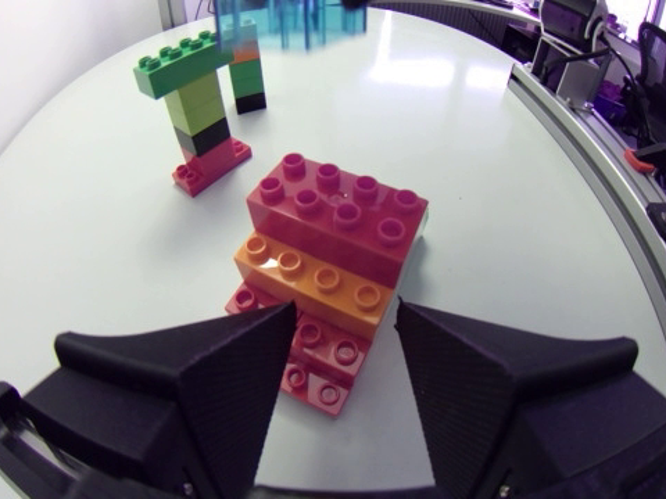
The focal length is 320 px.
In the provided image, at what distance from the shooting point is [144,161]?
251mm

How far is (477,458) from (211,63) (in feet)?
0.74

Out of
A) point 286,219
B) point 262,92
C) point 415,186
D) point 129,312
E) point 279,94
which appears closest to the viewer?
point 286,219

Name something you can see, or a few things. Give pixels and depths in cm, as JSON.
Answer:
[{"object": "small tower", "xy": [206, 103], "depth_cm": 18.4}]

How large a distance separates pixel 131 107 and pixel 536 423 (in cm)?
46.3

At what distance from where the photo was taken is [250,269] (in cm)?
11.2

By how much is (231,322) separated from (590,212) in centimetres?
29.8

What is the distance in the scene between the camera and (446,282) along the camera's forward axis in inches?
7.10

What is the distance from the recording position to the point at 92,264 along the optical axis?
18.6 cm

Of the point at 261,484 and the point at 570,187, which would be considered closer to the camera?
the point at 261,484

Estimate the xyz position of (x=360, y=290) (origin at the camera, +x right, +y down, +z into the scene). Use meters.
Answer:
(0.009, 0.013, 0.100)

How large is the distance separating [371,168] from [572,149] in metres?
0.23

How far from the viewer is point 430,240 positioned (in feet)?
0.65

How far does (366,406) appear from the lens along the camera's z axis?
0.14 meters

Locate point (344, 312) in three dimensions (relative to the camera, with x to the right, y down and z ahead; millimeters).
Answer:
(4, 20, 100)

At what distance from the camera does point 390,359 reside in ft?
0.51

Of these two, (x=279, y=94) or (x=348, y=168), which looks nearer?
(x=348, y=168)

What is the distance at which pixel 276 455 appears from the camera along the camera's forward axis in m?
0.13
